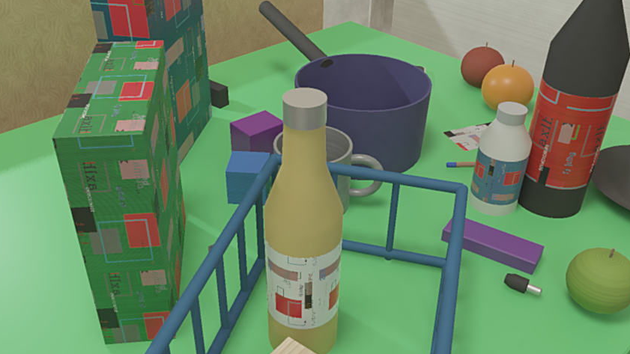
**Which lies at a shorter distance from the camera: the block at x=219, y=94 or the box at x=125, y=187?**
The box.

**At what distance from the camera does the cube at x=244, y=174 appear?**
Around 26.4 in.

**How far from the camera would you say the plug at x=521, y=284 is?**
Around 22.6 in.

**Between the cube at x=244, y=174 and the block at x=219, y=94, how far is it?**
Around 9.5 in.

